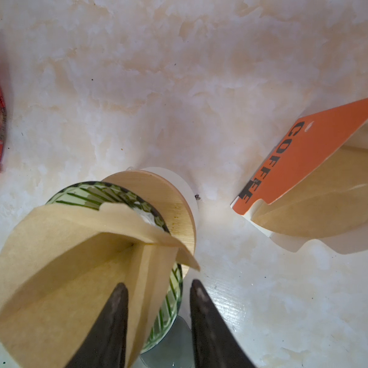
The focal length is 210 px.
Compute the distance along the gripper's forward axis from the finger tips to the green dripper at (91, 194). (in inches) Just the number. 1.4
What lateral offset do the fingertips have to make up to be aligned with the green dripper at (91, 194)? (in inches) 1.4 to the left
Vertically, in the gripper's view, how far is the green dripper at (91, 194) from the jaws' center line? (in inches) 1.1 up
